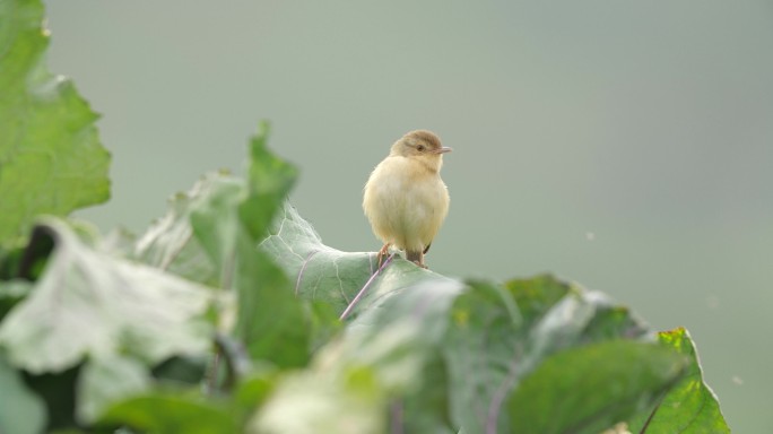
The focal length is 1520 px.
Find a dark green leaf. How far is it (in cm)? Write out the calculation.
Position in the image: (333, 267)
Endpoints: (263, 242), (446, 278)
Size in pixels = √((446 - 263)² + (278 - 242)²) = 187 px
True size ≈ 9.5 cm
Distance from the camera = focal length · true size / size in pixels = 1520 · 9.5 / 187 = 77.2 cm
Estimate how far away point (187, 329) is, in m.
0.49
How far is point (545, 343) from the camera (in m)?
0.53
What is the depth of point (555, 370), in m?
0.51
